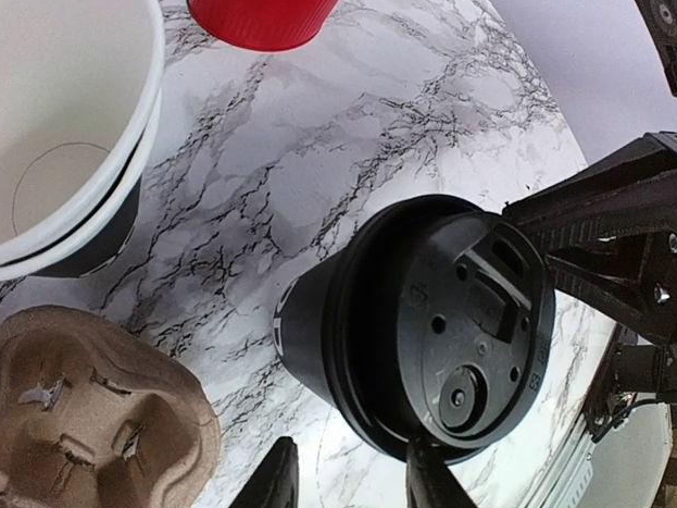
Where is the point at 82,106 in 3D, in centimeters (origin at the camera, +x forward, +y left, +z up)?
(11.6, 10.4, 6.0)

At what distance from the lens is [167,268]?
0.570 feet

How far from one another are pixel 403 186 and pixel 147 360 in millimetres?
195

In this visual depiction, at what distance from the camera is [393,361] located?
0.274 ft

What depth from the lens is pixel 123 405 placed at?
0.147 metres

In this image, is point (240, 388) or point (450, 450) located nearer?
point (450, 450)

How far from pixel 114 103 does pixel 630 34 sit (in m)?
0.553

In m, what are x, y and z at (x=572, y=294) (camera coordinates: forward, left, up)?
(0.118, -0.087, -0.015)

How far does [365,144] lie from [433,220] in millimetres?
151

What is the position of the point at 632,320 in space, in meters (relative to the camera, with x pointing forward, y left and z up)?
(0.105, -0.110, -0.024)

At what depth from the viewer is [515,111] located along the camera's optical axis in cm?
34.4

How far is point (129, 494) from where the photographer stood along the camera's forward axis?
0.123 metres

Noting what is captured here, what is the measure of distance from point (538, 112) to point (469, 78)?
12.1cm

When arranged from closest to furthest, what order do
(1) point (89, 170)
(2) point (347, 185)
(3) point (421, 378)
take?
(3) point (421, 378) → (1) point (89, 170) → (2) point (347, 185)

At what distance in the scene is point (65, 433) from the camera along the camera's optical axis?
13.2 centimetres

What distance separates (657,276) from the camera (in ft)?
0.321

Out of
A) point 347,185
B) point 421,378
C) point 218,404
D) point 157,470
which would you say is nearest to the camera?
point 421,378

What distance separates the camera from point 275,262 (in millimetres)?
201

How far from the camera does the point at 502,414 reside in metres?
0.100

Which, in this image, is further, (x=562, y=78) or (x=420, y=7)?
(x=562, y=78)

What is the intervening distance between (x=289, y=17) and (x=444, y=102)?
6.17 inches

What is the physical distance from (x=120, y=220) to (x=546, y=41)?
528 mm
